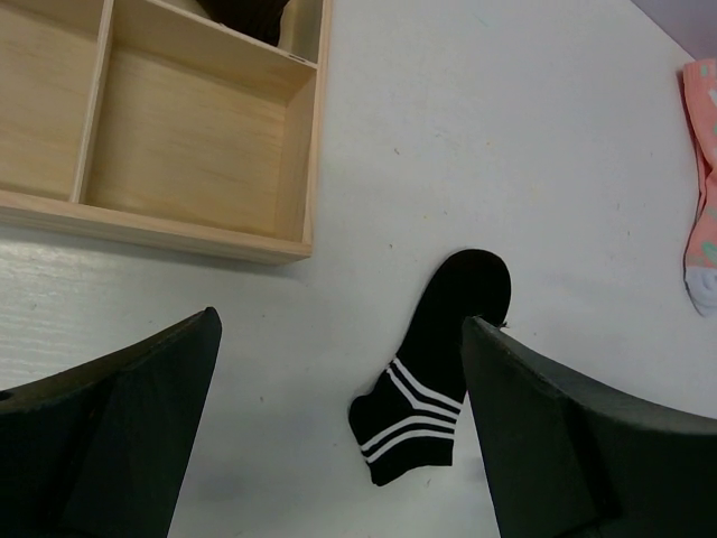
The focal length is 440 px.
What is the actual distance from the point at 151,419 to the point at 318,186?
224 millimetres

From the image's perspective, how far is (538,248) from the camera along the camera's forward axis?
42.1cm

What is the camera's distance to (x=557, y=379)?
0.090 metres

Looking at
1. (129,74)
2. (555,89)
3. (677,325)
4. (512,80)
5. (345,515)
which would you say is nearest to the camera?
(129,74)

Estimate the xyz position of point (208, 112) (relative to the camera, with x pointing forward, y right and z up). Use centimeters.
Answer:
(26.7, -9.1, 9.8)

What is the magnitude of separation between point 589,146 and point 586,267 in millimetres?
139

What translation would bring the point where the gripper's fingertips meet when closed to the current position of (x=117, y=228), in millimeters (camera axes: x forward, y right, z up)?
(53, -106, 38)

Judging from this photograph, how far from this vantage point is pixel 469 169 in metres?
0.383

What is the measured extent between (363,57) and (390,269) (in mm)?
164

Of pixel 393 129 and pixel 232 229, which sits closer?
pixel 232 229

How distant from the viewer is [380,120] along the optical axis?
33.8 cm

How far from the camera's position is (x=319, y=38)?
261 mm

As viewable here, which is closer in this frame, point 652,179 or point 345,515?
point 345,515

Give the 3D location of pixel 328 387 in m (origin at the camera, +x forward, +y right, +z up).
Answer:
(0.293, -0.019, -0.077)

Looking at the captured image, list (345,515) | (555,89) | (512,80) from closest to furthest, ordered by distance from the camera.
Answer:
(345,515)
(512,80)
(555,89)

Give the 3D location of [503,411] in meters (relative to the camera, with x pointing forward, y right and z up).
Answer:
(0.105, 0.035, -0.034)

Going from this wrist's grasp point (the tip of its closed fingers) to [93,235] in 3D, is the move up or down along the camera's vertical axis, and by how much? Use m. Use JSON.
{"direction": "up", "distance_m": 0.036}

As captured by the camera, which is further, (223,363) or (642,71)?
(642,71)

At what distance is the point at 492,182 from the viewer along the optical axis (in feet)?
1.301

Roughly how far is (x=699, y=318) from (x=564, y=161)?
1.069ft

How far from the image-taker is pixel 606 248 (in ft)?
1.584

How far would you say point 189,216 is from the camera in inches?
10.08

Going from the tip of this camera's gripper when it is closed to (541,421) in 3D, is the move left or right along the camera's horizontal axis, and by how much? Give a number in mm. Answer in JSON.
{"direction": "right", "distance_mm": 41}

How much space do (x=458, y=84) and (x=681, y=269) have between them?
0.416 metres

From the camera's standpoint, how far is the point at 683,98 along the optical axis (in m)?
0.626

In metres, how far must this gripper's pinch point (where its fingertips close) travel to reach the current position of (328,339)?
0.150

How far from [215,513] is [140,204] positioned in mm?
181
